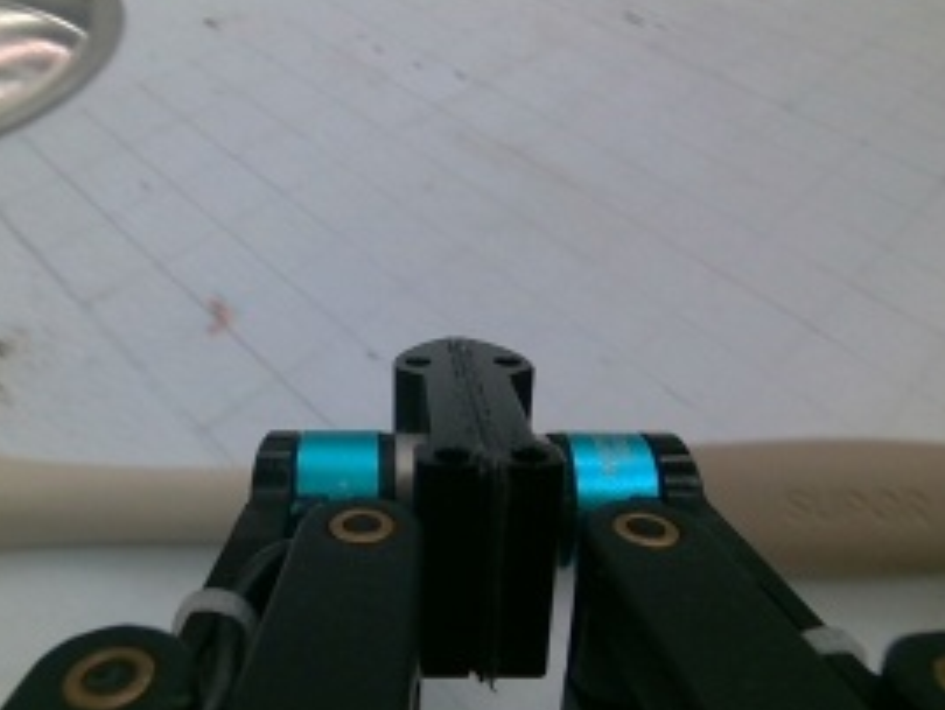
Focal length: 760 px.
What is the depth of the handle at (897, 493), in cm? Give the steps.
Real size ≈ 2.1 cm
Edges: (897, 442), (897, 571)
Apparent size = 571 - 442 = 129 px
Depth = focal length · real size / apparent size = 760 · 2.1 / 129 = 12.4 cm
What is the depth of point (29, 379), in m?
0.163
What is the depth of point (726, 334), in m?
0.172
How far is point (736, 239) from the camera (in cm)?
19.3
